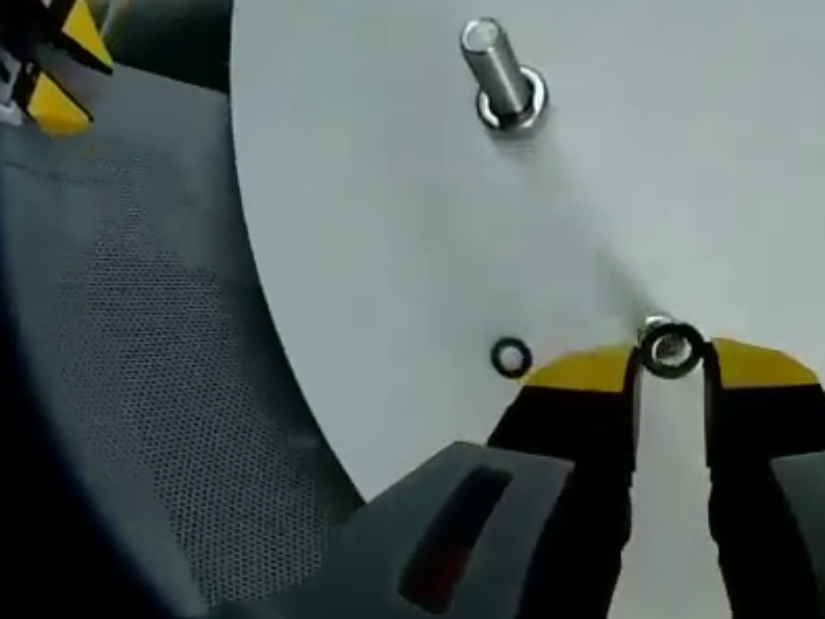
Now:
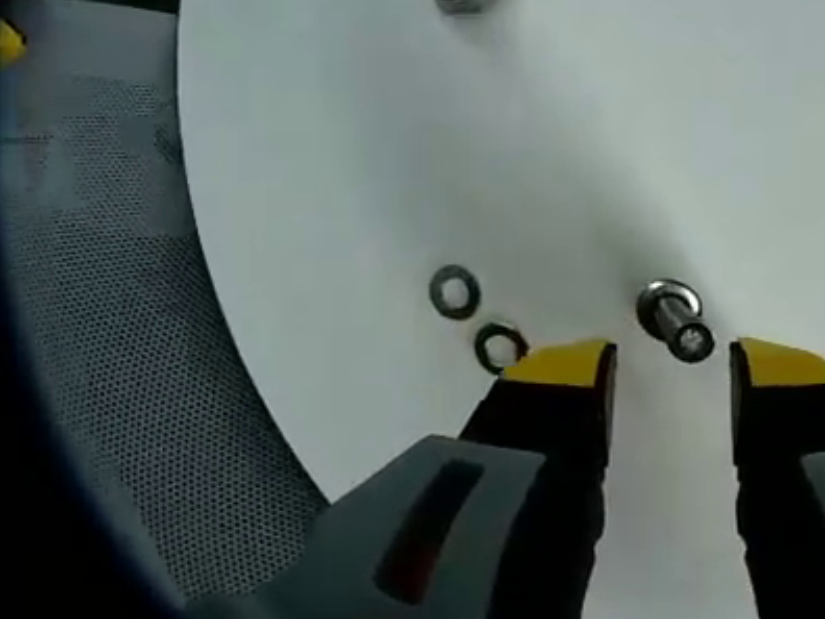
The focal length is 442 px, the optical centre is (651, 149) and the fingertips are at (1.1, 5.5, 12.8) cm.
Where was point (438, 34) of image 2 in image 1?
[488, 154]
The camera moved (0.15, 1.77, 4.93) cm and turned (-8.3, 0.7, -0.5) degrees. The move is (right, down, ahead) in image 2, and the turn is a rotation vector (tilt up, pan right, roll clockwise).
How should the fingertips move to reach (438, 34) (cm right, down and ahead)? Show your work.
Match in image 1: (488, 154)
Lens distortion: too large to triangulate
Depth by eye ~ 15.8 cm
Right of the camera ~ -8.6 cm
Down from the camera ~ -4.6 cm
Offset = (right, down, depth) - fingertips = (-8.6, -4.6, 15.8) - (1.1, 5.5, 12.8) = (-9.7, -10.1, 3.0) cm
Between the fingers? no
